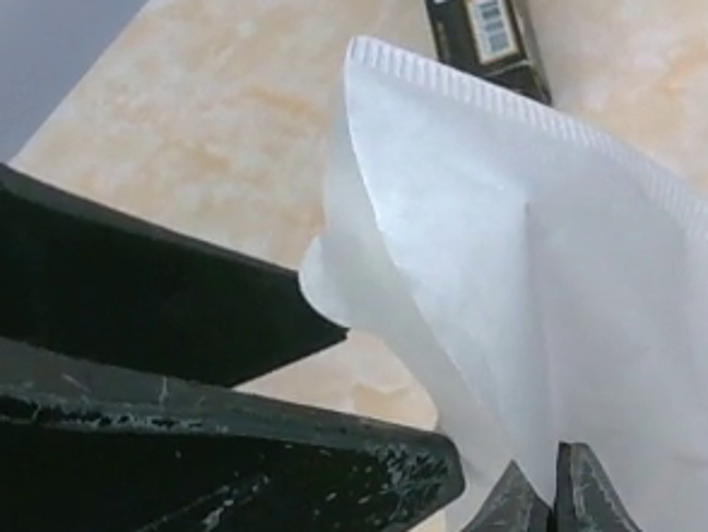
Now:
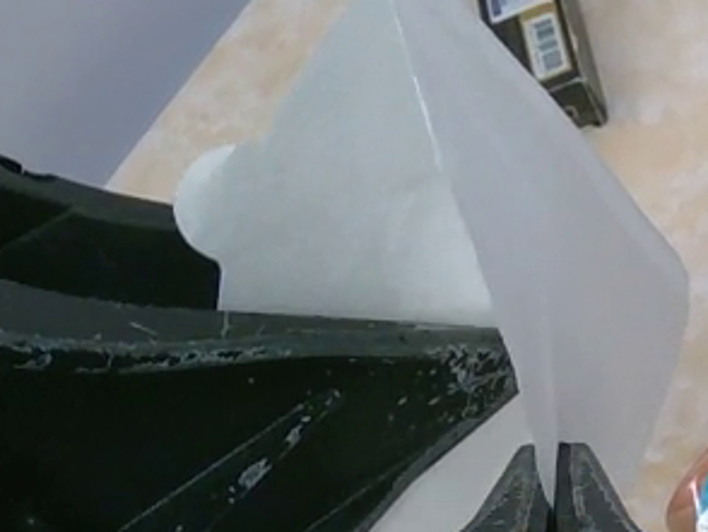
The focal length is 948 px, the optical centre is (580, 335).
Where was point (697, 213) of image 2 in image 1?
hidden
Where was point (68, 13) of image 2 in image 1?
out of view
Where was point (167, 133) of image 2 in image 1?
[83, 105]
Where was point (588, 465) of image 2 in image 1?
on the gripper
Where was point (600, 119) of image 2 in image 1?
[545, 103]
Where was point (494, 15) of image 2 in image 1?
out of view
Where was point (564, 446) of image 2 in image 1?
on the gripper
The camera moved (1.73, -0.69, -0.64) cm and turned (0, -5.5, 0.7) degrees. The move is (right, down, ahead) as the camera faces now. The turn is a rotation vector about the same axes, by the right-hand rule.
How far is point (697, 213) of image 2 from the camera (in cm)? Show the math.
Match in image 1: hidden, so can't triangulate
Estimated depth ≈ 47.6 cm
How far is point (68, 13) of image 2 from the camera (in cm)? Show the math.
Match in image 1: out of view, so can't triangulate
Estimated depth ≈ 62.6 cm
